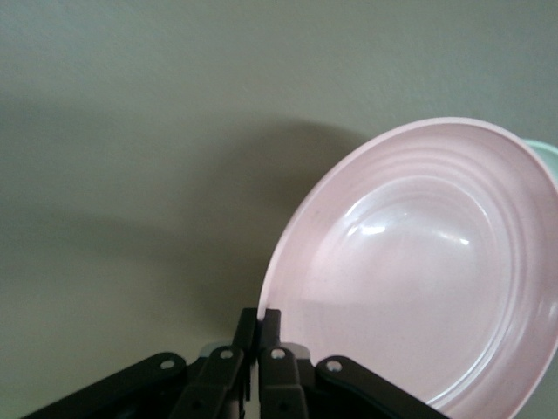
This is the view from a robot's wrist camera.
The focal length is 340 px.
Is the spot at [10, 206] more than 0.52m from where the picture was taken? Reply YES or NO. NO
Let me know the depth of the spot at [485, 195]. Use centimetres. 18.4
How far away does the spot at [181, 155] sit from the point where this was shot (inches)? 10.3
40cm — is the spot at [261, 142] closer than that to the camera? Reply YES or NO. YES
